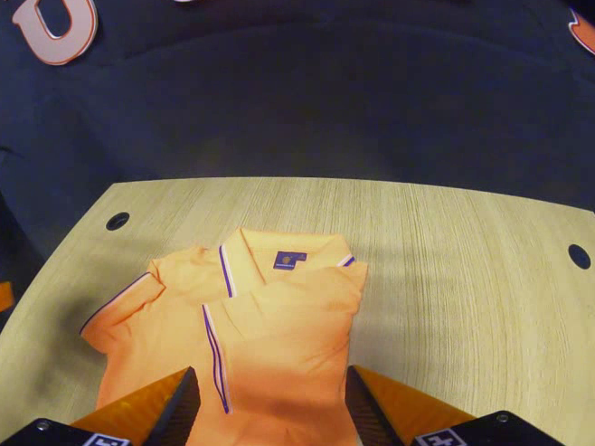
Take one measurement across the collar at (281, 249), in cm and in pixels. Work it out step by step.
Physical span ≈ 15.9 cm
Edge pixels: (221, 266), (338, 234)
Span in the image = √((338 - 221)² + (266 - 234)²) = 121 px
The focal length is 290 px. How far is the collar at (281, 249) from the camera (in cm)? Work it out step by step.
Depth = focal length × physical span / span in the image = 290 × 15.9 / 121 = 38.1 cm
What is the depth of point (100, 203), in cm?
59.1
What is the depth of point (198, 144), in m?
0.462
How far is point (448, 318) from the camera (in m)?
0.258
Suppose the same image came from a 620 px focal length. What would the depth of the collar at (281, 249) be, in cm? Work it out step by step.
Depth = focal length × physical span / span in the image = 620 × 15.9 / 121 = 81.5 cm
